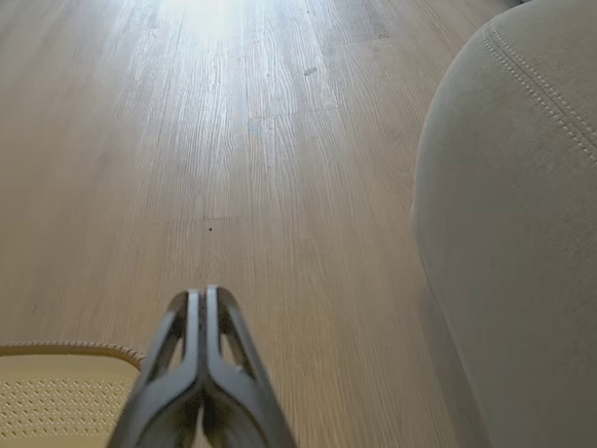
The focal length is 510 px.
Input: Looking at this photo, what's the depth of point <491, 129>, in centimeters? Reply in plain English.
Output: Point <491, 129> appears at a camera distance of 40.6 centimeters.
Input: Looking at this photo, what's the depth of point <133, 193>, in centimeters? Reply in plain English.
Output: Point <133, 193> appears at a camera distance of 88.3 centimeters.
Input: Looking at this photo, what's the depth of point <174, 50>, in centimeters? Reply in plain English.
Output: Point <174, 50> appears at a camera distance of 133.6 centimeters.
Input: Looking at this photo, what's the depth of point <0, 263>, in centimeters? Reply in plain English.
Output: Point <0, 263> appears at a camera distance of 76.8 centimeters.
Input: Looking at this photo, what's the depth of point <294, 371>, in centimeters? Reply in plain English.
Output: Point <294, 371> appears at a camera distance of 61.0 centimeters.
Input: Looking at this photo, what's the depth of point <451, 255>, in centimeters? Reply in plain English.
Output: Point <451, 255> appears at a camera distance of 47.4 centimeters.
